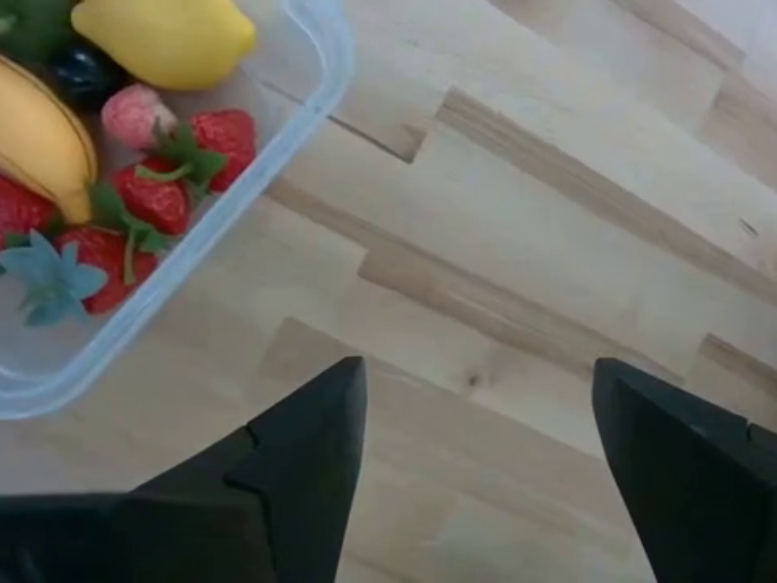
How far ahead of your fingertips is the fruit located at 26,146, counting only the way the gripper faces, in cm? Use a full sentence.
Moving straight along its axis, the tool tip reaches the level of the fruit located at 26,146 after 9.4 cm.
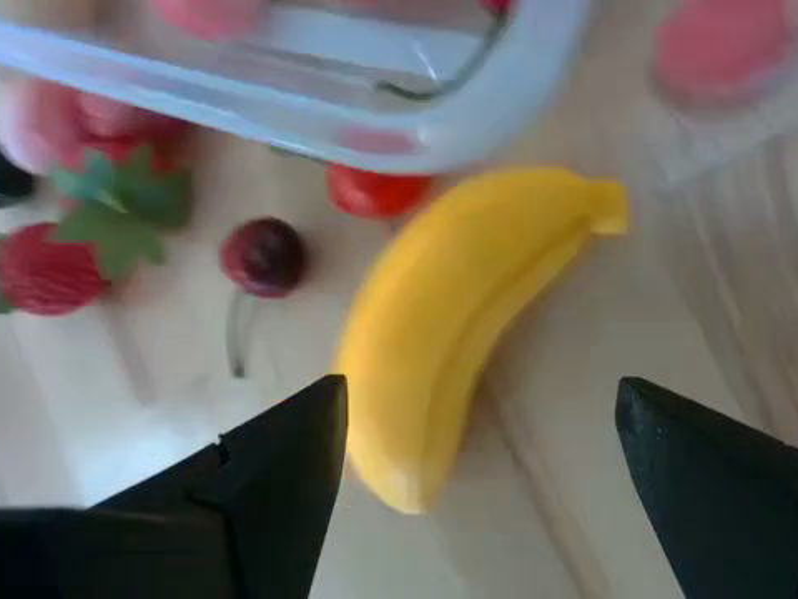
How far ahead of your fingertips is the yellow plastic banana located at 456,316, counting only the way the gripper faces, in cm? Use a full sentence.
Moving straight along its axis, the tool tip reaches the level of the yellow plastic banana located at 456,316 after 1.1 cm.
